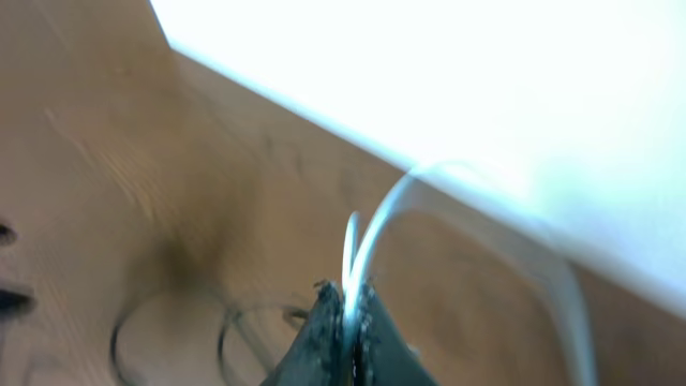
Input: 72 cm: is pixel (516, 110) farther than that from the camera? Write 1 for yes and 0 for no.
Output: 0
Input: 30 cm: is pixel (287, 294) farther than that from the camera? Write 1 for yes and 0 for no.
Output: 1
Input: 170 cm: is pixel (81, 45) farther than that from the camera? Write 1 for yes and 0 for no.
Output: 0
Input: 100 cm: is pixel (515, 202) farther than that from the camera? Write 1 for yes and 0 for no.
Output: 0
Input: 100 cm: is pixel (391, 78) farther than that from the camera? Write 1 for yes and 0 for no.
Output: 0
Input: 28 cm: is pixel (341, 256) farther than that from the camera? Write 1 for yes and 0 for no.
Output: 1
